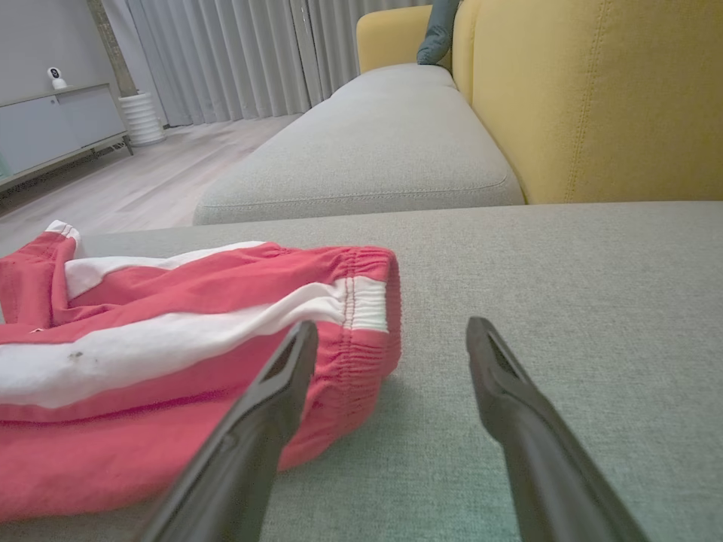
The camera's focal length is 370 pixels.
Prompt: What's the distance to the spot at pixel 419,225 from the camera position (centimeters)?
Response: 35.2 cm

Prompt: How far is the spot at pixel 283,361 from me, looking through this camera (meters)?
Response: 0.093 m

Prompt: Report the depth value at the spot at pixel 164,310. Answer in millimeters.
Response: 170 mm

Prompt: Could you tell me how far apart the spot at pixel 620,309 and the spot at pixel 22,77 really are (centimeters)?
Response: 344.5 cm

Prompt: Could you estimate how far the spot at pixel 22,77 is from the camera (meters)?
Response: 2.466 m

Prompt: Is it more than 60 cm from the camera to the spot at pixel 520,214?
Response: No

